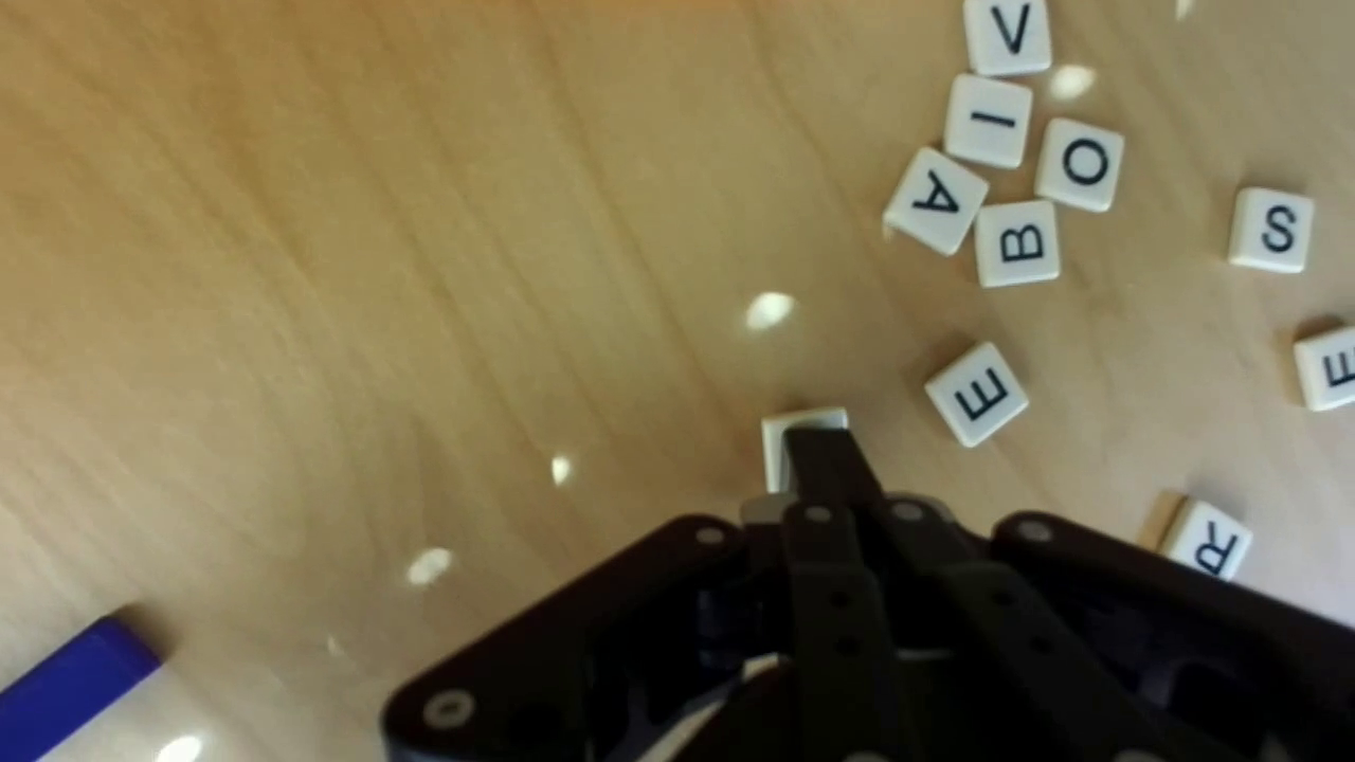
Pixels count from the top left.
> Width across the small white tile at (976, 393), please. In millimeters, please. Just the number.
20
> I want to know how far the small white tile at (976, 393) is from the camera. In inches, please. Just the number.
7.1
